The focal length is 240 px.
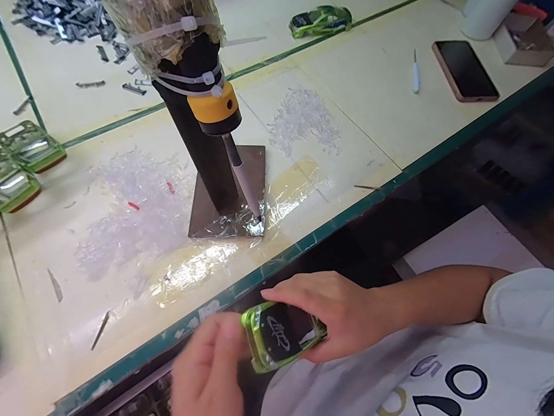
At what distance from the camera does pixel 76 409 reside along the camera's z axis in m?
0.247

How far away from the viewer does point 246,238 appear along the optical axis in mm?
320

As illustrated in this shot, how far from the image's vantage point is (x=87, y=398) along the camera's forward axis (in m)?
0.251

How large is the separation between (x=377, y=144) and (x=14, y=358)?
54.8 centimetres

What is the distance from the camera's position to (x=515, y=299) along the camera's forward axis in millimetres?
267

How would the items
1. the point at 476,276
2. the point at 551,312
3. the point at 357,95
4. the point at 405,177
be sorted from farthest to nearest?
the point at 357,95, the point at 405,177, the point at 476,276, the point at 551,312

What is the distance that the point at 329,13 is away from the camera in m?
0.485

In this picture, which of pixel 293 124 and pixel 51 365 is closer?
pixel 51 365

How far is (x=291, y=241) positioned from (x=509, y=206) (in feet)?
3.137

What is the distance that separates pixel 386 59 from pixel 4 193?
68.3cm

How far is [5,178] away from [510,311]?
673 millimetres

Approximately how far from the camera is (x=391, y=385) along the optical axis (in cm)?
27.3

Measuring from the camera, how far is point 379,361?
0.338 meters

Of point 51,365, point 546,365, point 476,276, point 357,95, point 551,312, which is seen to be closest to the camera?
point 546,365

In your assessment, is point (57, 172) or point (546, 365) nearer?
point (546, 365)

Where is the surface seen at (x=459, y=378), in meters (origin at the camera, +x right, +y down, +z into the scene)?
(0.168, 0.156, 0.219)

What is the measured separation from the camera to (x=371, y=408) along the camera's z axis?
0.848 ft

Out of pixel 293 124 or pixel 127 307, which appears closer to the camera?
pixel 127 307

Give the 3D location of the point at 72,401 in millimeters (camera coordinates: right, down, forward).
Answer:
(-214, 202, 250)

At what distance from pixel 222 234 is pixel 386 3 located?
800 millimetres

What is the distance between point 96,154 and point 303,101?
0.348m

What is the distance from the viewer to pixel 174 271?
30.7 centimetres

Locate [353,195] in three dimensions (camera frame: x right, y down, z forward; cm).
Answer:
(11.5, -1.8, 35.7)
